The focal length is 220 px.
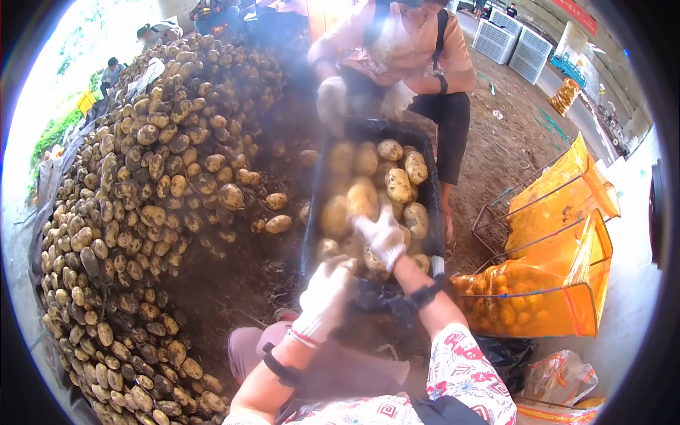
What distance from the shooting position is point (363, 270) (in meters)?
0.52

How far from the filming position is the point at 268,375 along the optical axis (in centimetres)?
25.2

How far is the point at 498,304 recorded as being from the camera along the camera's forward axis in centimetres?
47.8

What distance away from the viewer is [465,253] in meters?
0.81

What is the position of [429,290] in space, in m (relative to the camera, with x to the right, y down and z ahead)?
(0.174, 0.138, 0.357)

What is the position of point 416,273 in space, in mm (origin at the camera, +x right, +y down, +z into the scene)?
(155, 109, 380)

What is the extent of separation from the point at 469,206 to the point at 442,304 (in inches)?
25.20

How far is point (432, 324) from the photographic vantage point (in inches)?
13.01

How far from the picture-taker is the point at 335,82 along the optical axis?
483 millimetres

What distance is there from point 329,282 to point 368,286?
18.6cm

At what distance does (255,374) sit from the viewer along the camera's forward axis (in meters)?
0.26

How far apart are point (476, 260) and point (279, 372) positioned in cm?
92.2

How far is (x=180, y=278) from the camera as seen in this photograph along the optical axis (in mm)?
690

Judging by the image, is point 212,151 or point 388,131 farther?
point 212,151

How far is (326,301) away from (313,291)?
35 millimetres

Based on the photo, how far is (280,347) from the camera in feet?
0.93

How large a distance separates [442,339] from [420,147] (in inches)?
24.57

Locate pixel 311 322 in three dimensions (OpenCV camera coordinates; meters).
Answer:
(-0.034, 0.158, 0.294)

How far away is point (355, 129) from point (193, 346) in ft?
3.26
